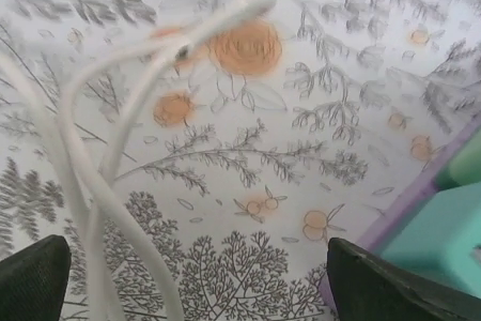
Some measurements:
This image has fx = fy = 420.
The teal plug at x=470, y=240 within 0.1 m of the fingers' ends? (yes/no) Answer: yes
